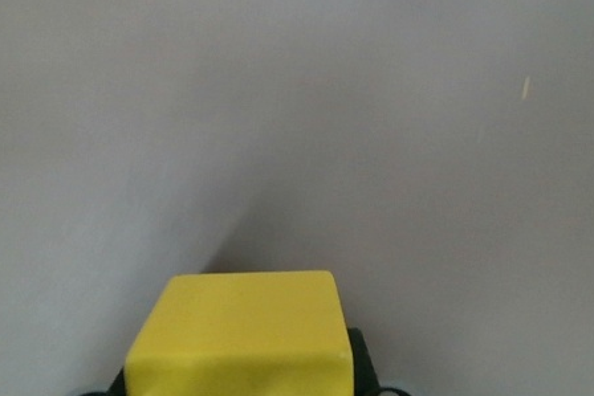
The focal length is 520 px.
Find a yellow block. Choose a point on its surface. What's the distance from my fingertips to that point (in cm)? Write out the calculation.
Where the fingertips would meet: at (253, 352), depth ≈ 16.4 cm
Yellow block: at (240, 388), depth ≈ 11.0 cm
Ahead = object depth − fingertip depth = 11.0 − 16.4 = -5.4 cm
Right of the fingertips ≈ 0.1 cm
Down from the fingertips ≈ -1.2 cm
Straight-line distance = √(ahead² + right² + down²) = √((-5.4)² + 0.1² + (-1.2)²) = 5.5 cm
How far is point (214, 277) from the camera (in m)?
0.155
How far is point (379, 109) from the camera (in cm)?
38.1
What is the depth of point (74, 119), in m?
0.388
